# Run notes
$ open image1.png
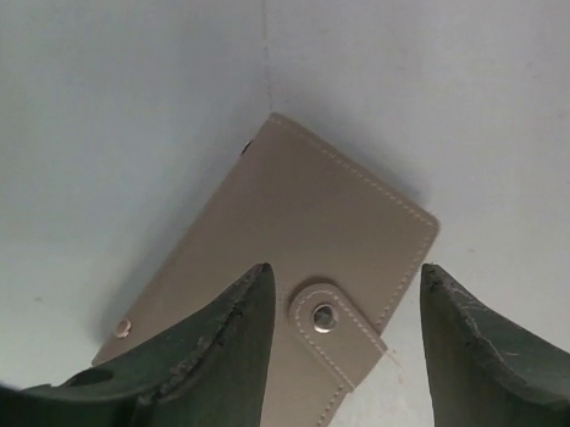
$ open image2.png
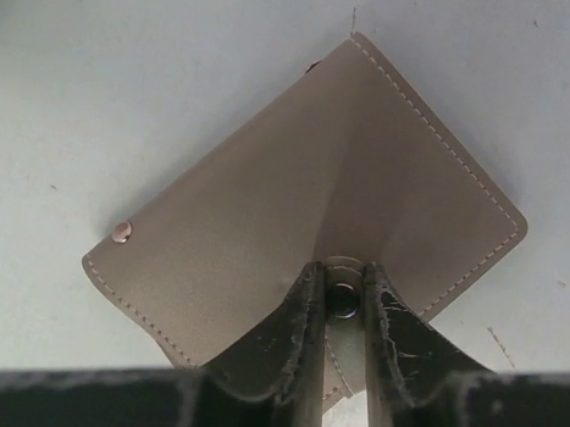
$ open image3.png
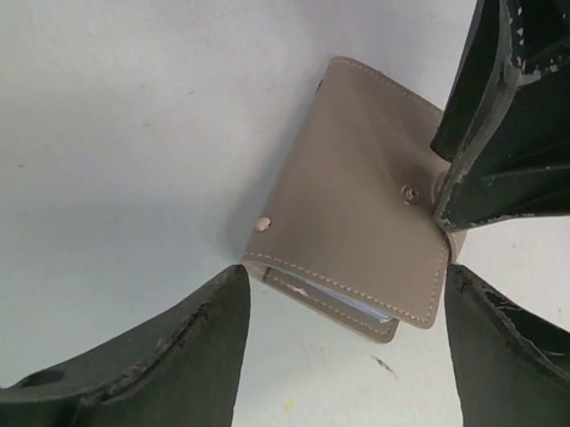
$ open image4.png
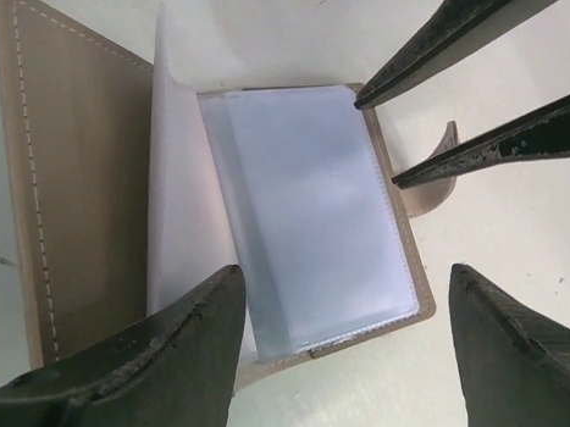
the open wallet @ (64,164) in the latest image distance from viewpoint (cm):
12
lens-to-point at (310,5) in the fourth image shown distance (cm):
24
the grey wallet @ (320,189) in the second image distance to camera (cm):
16
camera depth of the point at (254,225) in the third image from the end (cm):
16
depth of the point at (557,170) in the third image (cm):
16
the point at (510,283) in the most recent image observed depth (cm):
24
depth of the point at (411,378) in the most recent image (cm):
20
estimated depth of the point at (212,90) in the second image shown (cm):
16
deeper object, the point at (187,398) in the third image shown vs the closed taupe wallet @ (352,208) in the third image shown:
closed taupe wallet @ (352,208) in the third image shown
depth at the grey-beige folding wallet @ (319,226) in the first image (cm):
18
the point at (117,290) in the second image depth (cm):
17
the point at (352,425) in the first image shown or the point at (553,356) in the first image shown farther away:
point at (352,425) in the first image shown
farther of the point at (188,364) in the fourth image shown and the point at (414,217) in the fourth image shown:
point at (414,217) in the fourth image shown
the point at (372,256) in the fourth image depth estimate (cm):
20
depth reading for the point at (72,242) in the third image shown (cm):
19
